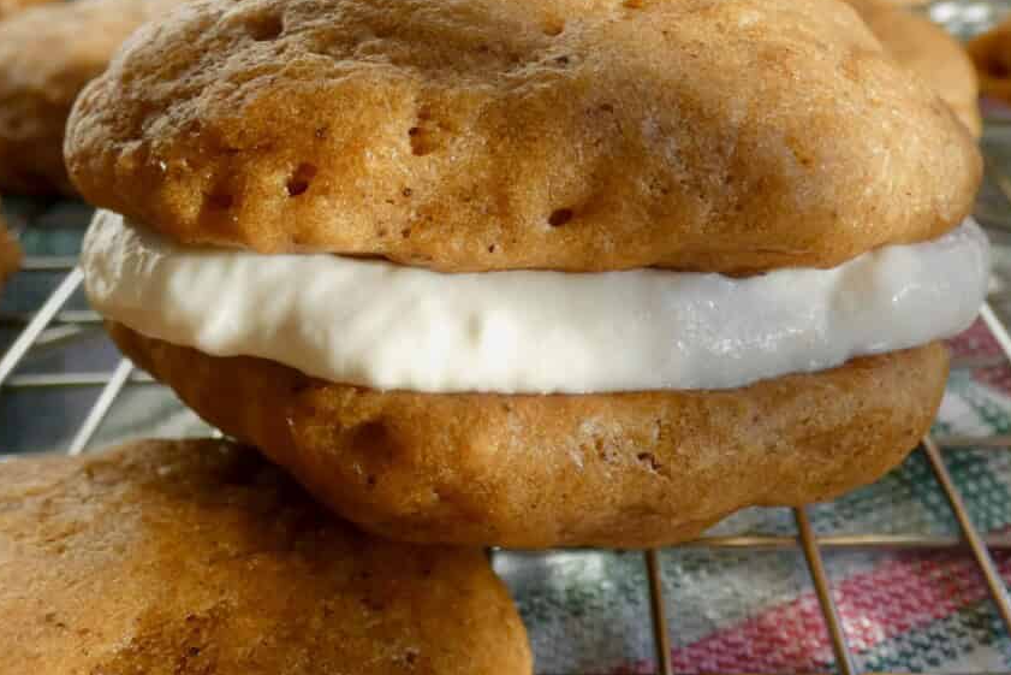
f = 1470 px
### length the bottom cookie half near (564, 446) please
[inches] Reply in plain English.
The estimate for the length of the bottom cookie half near (564, 446) is 3 in.

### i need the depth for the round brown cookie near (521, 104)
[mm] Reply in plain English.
In this image, the depth of the round brown cookie near (521, 104) is roughly 122 mm.

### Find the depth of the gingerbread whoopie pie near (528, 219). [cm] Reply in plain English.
Along the camera's viewing axis, the gingerbread whoopie pie near (528, 219) is 12 cm out.

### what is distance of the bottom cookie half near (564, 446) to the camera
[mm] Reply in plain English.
Seen from the camera, the bottom cookie half near (564, 446) lies at a depth of 125 mm.

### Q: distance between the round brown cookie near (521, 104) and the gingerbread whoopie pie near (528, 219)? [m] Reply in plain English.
Between the round brown cookie near (521, 104) and the gingerbread whoopie pie near (528, 219), the distance is 0.01 m.

